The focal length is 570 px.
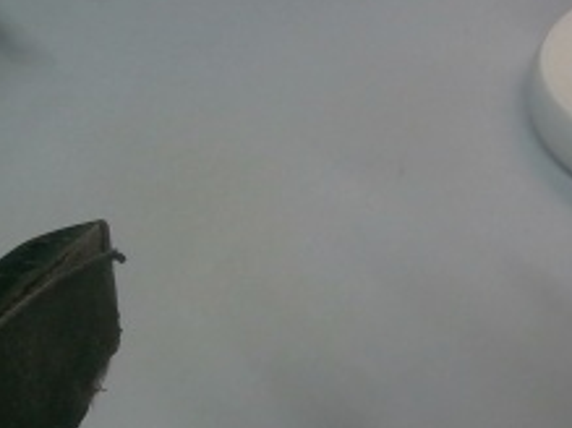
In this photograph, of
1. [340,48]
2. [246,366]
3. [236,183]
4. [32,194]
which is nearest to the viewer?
[246,366]

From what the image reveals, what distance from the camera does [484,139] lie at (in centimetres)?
23.8

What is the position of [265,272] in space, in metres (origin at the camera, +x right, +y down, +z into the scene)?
(-0.007, 0.022, 0.218)

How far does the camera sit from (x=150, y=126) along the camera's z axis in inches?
11.51

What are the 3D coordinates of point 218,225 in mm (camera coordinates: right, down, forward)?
(-27, 5, 239)

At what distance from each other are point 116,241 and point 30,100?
0.134 m

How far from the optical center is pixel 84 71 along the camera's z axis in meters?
0.339

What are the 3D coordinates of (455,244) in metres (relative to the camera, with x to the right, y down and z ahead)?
(0.064, 0.011, 0.208)

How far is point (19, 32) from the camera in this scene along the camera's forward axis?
1.266 ft

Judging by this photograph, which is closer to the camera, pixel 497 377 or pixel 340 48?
pixel 497 377

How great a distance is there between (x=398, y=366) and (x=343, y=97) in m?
0.142

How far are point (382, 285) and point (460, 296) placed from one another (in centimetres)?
2.8

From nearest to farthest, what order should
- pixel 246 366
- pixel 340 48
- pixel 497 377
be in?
pixel 497 377, pixel 246 366, pixel 340 48

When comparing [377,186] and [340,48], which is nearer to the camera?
[377,186]

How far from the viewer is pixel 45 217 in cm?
26.4

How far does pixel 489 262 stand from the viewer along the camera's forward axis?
7.85 inches

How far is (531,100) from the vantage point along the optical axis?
0.230m

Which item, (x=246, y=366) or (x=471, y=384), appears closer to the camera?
(x=471, y=384)

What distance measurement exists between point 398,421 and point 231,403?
0.178 feet

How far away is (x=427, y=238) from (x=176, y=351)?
100 mm

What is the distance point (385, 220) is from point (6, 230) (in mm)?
169

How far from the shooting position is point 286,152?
25.9 cm

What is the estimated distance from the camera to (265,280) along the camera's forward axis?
0.707 ft
